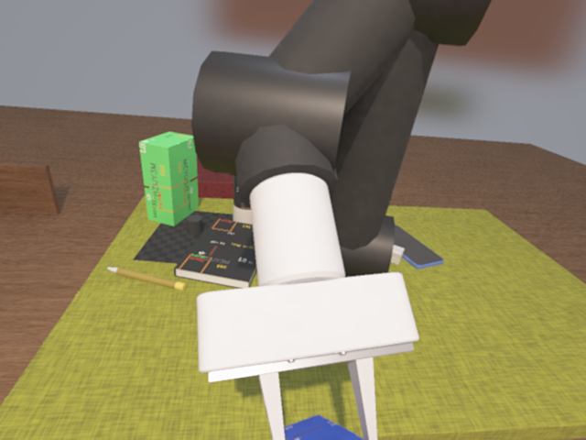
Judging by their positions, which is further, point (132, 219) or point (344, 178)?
point (132, 219)

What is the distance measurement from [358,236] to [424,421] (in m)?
0.217

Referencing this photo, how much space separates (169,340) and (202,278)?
12.4cm

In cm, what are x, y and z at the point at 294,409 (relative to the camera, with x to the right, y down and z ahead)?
(0.2, 20.6, 37.0)

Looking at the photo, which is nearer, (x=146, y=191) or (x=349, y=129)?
(x=349, y=129)

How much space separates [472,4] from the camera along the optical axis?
0.786ft

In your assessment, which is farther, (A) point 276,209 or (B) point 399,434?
(B) point 399,434

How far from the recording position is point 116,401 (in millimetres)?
359

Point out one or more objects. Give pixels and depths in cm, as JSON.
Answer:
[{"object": "box", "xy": [169, 177], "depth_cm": 63.8}, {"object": "book", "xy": [222, 256], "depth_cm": 58.1}, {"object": "phone", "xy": [416, 250], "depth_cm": 67.7}, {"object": "marker", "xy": [148, 278], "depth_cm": 52.4}]

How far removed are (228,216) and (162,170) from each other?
0.564 ft

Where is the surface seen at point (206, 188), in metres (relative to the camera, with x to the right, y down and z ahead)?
(-0.499, -0.182, 1.958)

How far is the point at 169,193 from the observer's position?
2.149 ft

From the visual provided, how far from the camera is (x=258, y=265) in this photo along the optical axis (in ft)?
0.788

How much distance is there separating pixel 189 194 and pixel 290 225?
538 mm

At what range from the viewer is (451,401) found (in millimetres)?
396

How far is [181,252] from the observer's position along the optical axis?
609mm

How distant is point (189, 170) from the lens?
696mm

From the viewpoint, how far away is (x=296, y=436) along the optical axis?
247 millimetres
